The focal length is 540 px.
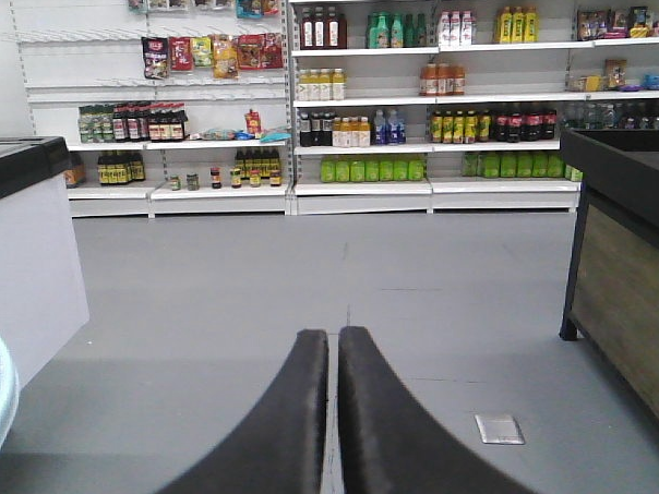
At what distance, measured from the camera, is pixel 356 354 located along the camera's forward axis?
10.3cm

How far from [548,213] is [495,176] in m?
0.421

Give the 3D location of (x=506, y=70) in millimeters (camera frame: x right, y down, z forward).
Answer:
(1157, -1158, 3524)

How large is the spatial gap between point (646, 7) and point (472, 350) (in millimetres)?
2663

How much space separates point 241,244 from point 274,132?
0.952 metres

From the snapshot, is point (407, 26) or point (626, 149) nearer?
point (626, 149)

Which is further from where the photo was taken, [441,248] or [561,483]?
[441,248]

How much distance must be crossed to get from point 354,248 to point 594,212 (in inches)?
55.93

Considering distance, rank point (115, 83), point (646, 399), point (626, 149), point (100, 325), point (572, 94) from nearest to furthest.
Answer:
point (646, 399), point (626, 149), point (100, 325), point (572, 94), point (115, 83)

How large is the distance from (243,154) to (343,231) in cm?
98.8

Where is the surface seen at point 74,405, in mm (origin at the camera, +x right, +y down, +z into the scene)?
(-790, 490, 1697)

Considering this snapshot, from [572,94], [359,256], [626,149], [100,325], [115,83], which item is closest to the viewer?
[626,149]

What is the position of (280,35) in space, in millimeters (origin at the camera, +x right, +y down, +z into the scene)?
(-318, -1382, 3496)

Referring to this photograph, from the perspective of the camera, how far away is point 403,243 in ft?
9.779

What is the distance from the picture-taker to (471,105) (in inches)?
140.81

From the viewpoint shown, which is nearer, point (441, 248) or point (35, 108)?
point (441, 248)

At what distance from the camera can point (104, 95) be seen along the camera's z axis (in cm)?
369.8

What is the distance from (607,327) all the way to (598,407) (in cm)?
23.6

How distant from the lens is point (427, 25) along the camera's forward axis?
3.445 m

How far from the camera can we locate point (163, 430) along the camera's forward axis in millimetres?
1569

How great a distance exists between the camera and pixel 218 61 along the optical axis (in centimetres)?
355.2

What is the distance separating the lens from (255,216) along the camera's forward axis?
351.2 cm

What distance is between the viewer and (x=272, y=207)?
11.571 feet
